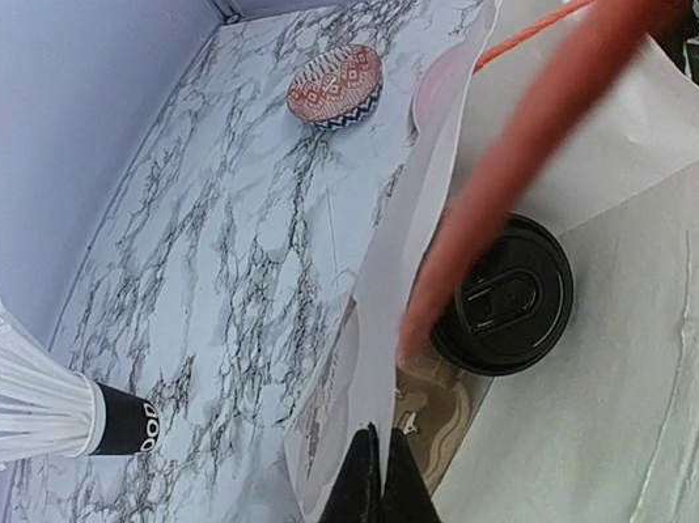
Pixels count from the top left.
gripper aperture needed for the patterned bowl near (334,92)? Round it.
11 cm
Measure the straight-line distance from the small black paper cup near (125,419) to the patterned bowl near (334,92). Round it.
44 cm
